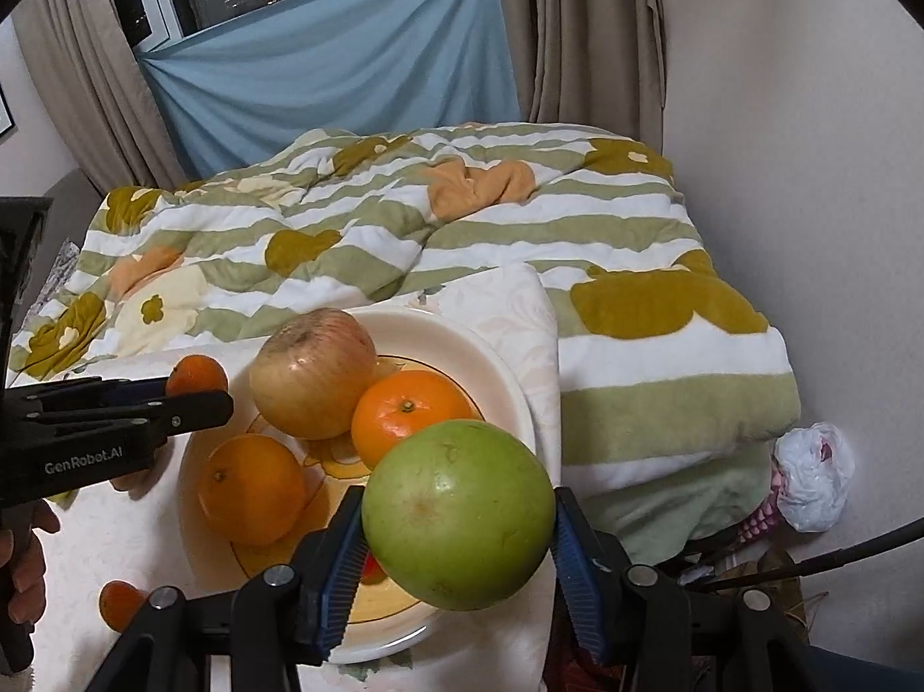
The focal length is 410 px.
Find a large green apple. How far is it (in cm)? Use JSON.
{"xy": [458, 509], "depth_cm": 9.1}
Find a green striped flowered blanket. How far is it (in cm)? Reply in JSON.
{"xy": [674, 375], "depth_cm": 34.4}
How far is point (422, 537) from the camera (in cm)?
9.0
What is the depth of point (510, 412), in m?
0.19
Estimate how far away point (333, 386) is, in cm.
18.6
